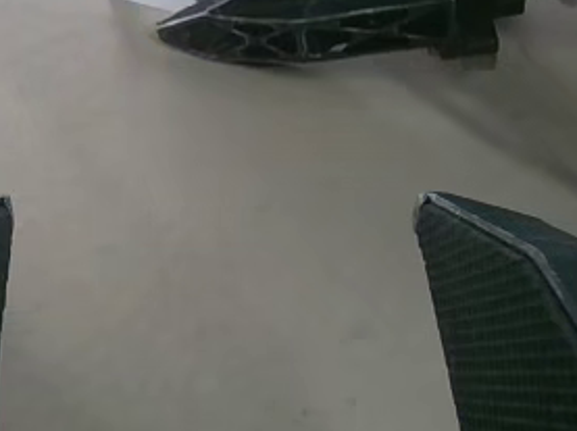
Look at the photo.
Of the two, the spot at pixel x=111, y=53 and the spot at pixel x=246, y=361, which is closest to the camera?
The spot at pixel x=246, y=361.
What distance separates the spot at pixel x=36, y=7 from the camera? Roughly is fine.
~23 cm.
Given the spot at pixel x=378, y=148 and the spot at pixel x=192, y=402, return the one closer to the camera.
The spot at pixel x=192, y=402.
What distance is the spot at pixel x=257, y=388 from the camera at? Roughly is fine.
~17 cm.
Quick one: depth of the spot at pixel x=136, y=355? Roughly is fine.
~17 cm.
Let me check the distance from the spot at pixel x=36, y=7 to the spot at pixel x=378, y=148. Roughly is fine.
~11 cm.
What is the true 3D distance from the spot at pixel x=192, y=402 to the spot at pixel x=111, y=53? Roughly is fine.
~11 cm.
